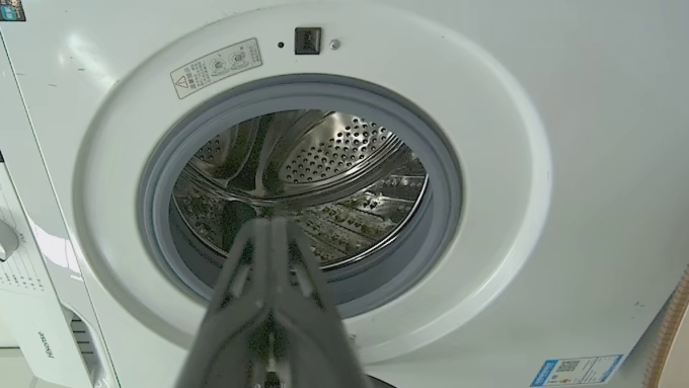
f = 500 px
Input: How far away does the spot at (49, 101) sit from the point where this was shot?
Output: 37.4 centimeters.
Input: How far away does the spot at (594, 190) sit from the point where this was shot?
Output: 51.9 centimeters.
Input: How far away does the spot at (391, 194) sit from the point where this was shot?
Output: 55.8 centimeters.
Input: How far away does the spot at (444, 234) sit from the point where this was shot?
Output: 55.4 centimeters.
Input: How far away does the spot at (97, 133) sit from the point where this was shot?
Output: 39.8 centimeters.
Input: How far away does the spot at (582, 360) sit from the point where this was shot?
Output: 69.8 centimeters.
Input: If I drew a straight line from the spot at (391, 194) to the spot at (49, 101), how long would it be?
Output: 34.9 centimeters.
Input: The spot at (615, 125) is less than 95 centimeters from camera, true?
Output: Yes.
